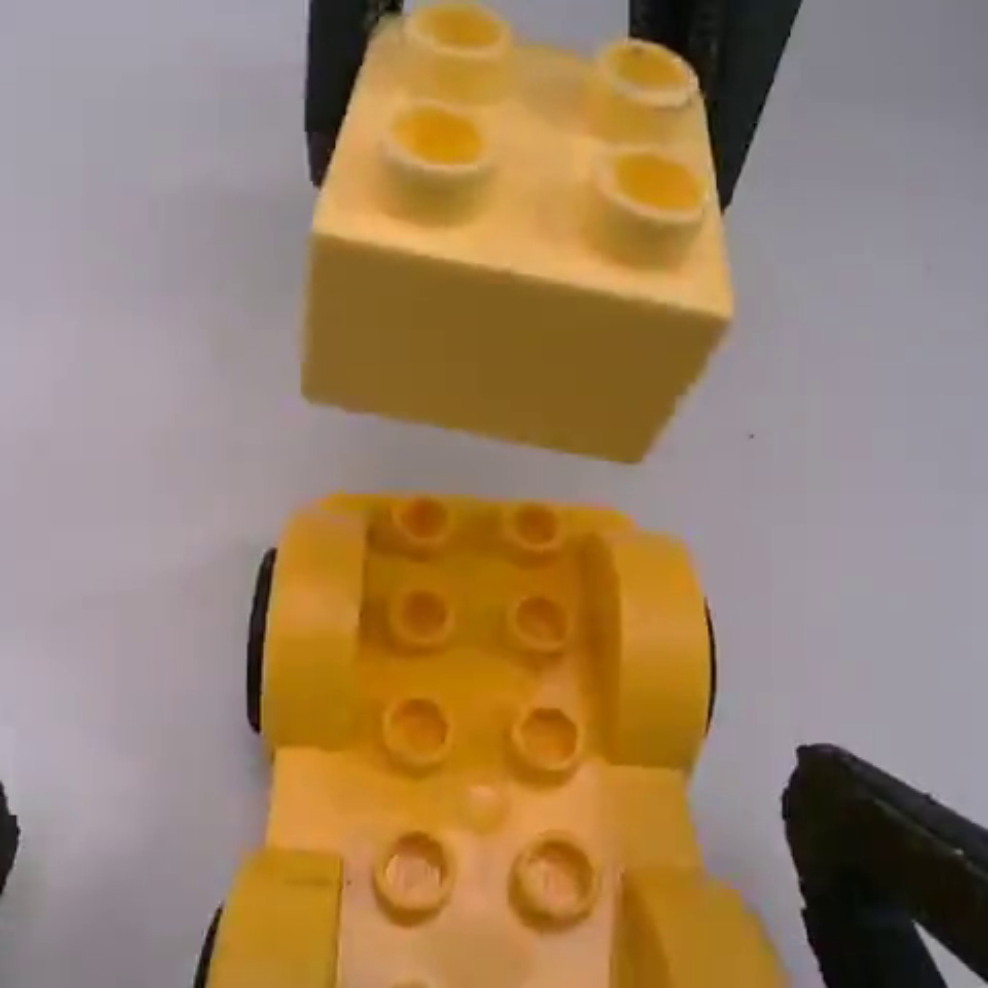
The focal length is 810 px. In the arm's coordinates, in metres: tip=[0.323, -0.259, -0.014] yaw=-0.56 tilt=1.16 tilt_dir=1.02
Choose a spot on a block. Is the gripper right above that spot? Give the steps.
Block: at (513, 258)
Spot straight below the gripper: (400, 794)
Error right in the picture: about 0.010 m
Error up in the picture: about 0.018 m
Picture right, in the arm's axes = (cos(yaw), sin(yaw)) = (cos(-0.56), sin(-0.56)) = (0.847, -0.531)
Picture up, in the arm's axes = (-sin(yaw), cos(yaw)) = (0.531, 0.847)
Move = error right * picture right + error up * picture up = 0.010 * (0.847, -0.531) + 0.018 * (0.531, 0.847) = (0.018, 0.010) m
Target = tip + move = (0.323, -0.259) + (0.018, 0.010) = (0.341, -0.249) m
Distance to move = sqrt(0.018^2 + 0.010^2) = 0.021 m
Lined up (within 0.02 m)? 0.021 >= 0.02, so no
